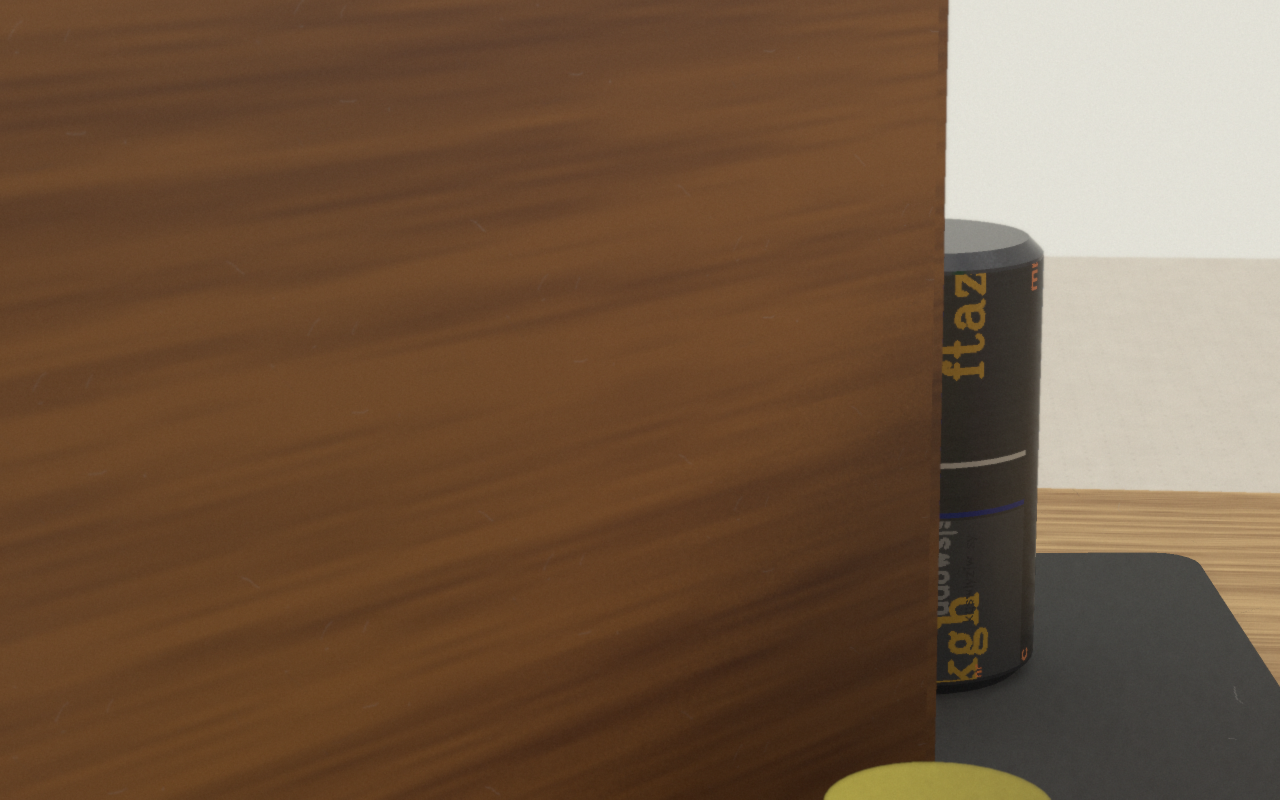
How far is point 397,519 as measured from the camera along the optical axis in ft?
1.513

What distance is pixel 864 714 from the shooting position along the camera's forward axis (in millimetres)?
575

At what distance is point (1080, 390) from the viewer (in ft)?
13.088

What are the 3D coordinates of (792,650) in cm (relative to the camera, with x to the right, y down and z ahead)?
(3.4, 5.5, 55.2)

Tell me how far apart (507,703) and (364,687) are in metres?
0.038

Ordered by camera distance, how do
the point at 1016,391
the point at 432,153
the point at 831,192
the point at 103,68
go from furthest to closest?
the point at 1016,391 → the point at 831,192 → the point at 432,153 → the point at 103,68

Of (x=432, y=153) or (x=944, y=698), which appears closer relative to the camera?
(x=432, y=153)

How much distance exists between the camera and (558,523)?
1.615 ft

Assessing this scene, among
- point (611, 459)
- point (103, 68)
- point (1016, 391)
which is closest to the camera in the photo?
point (103, 68)

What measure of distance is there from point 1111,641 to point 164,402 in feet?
1.252

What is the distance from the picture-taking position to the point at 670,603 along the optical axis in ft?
1.706

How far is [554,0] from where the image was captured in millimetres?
469

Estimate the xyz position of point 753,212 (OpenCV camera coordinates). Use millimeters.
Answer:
(24, -39, 520)

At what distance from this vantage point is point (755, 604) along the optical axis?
0.540 m

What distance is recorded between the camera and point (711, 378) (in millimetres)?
518

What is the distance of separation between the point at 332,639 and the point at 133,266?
0.083 m

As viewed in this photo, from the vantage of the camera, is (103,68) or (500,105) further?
(500,105)

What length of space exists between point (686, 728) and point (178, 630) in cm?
13.8

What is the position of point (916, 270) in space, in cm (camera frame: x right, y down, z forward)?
(6.2, -2.9, 56.3)

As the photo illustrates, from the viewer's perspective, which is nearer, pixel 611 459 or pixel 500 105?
pixel 500 105

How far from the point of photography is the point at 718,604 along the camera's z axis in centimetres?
53.1

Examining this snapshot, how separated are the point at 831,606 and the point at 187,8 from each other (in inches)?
8.64

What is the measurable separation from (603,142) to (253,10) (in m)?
0.088
